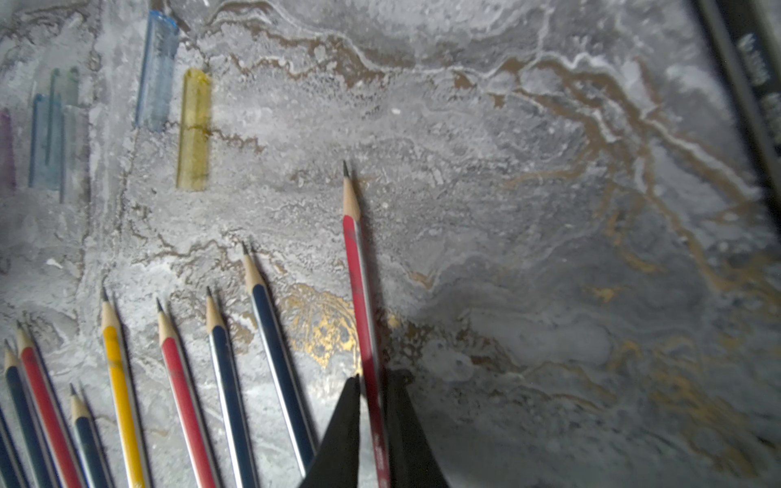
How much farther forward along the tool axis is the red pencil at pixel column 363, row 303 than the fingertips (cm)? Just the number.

1.6

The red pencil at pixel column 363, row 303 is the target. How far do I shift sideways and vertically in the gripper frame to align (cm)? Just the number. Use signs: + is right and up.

[-0.6, 2.4]

